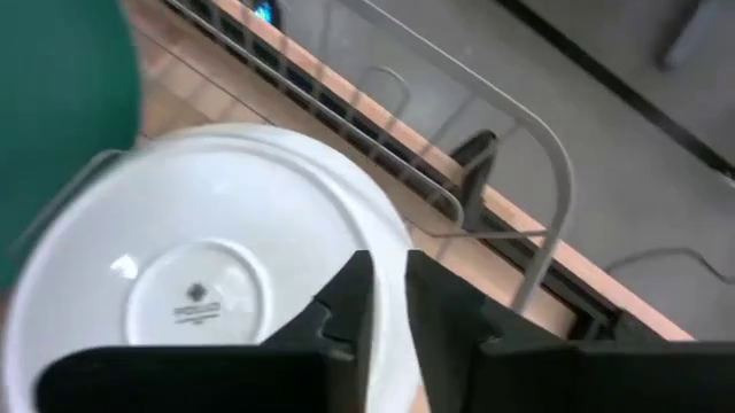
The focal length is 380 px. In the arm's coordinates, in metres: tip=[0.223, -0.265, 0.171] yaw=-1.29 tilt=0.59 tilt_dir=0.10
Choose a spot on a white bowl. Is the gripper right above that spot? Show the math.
White bowl: at (185, 257)
Going straight down, the gripper lands at: (367, 277)
Gap right in the image ≈ -0.090 m
Gap up in the image ≈ 0.008 m
Image right, in the arm's axes = (cos(yaw), sin(yaw)) = (cos(-1.29), sin(-1.29)) = (0.277, -0.961)
Image up, in the arm's axes = (-sin(yaw), cos(yaw)) = (0.961, 0.277)
Move = gap right * image right + gap up * image up = -0.090 * (0.277, -0.961) + 0.008 * (0.961, 0.277) = (-0.017, 0.089) m
Goal = tip + move = (0.223, -0.265) + (-0.017, 0.089) = (0.206, -0.176) m
Length of the move = sqrt((-0.017)^2 + 0.089^2) = 0.091 m
Lined up (within 0.02 m)? 0.091 >= 0.02, so no
